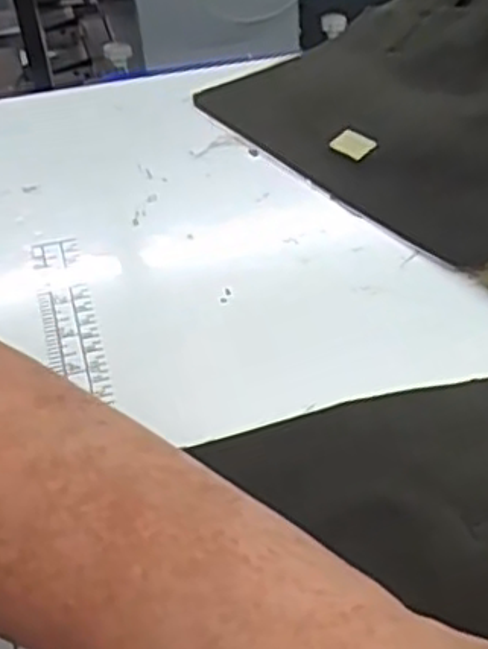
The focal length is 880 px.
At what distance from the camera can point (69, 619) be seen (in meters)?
0.239

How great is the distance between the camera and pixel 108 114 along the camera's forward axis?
56.4cm

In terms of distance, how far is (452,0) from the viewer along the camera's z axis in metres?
0.561

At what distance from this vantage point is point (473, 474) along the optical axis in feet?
1.034

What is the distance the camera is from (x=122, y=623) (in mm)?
231

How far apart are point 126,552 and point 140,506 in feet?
0.045

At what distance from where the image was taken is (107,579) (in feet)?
0.766

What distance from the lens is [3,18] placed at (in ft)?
8.615

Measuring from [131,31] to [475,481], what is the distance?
227.5 cm

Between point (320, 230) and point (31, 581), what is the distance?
27.3 centimetres

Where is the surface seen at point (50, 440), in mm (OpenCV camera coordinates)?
(-53, 33, 254)

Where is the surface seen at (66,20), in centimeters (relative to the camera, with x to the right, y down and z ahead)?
(-45.3, -78.8, 243.4)

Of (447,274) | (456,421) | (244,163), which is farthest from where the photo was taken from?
(244,163)

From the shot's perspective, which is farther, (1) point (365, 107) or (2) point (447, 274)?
(1) point (365, 107)

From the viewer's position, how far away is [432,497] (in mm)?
308

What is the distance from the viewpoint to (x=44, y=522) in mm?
241

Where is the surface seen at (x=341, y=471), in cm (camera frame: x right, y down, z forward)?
(3.6, 5.5, 32.4)

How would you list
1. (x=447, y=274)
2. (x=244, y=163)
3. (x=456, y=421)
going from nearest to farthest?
(x=456, y=421) → (x=447, y=274) → (x=244, y=163)

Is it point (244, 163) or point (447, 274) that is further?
point (244, 163)

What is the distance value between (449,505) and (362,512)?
0.031 metres

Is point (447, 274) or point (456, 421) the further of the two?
point (447, 274)

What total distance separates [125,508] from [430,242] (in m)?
0.246

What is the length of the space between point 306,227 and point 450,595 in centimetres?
23.9
